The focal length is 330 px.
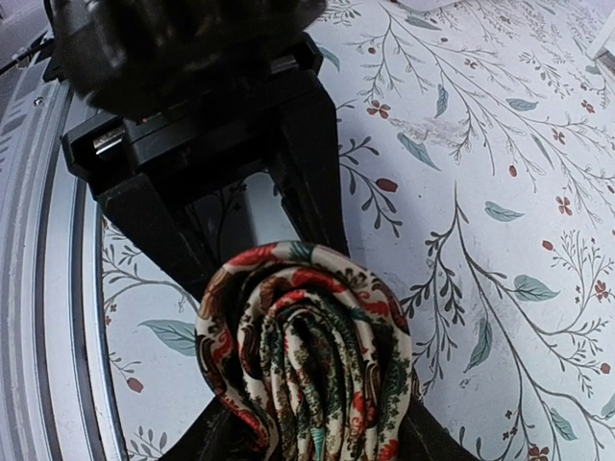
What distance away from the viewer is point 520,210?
0.522 feet

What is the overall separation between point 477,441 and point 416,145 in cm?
15.6

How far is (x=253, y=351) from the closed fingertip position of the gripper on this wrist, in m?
0.03

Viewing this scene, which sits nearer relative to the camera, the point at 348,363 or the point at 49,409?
the point at 348,363

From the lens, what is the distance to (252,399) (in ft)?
0.25

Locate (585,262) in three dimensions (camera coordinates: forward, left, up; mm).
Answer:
(146, -164, -21)

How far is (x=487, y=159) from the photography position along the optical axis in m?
0.17

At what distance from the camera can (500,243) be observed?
15.1 centimetres

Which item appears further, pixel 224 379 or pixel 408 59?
pixel 408 59

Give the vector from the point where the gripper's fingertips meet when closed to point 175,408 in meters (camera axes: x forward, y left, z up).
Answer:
(0.025, 0.059, -0.026)

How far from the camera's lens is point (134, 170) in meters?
0.10

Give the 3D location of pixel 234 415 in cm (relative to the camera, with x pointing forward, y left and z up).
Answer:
(7.5, 1.9, -4.9)

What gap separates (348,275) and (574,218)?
17.6 centimetres

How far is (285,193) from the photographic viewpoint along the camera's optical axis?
149mm

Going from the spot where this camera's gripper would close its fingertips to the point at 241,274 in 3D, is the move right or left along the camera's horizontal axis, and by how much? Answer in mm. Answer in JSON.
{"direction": "left", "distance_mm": 18}

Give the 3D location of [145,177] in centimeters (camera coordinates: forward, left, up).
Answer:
(9.3, 5.1, 1.6)

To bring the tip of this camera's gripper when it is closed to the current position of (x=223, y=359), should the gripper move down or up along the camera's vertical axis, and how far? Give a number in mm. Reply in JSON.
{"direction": "up", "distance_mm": 18}

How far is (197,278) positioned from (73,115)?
188 mm

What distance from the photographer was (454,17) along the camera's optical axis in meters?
0.24

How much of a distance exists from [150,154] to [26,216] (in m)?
0.14

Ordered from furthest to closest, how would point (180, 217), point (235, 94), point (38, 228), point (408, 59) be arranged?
point (408, 59) → point (38, 228) → point (180, 217) → point (235, 94)

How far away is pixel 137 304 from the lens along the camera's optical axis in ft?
0.45

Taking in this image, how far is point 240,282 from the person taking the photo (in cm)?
8.0

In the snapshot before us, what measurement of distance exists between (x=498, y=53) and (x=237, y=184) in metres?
0.24

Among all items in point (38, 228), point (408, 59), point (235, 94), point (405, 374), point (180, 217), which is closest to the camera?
point (405, 374)

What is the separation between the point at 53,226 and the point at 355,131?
0.19 meters

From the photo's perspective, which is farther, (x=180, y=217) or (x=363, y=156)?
(x=363, y=156)
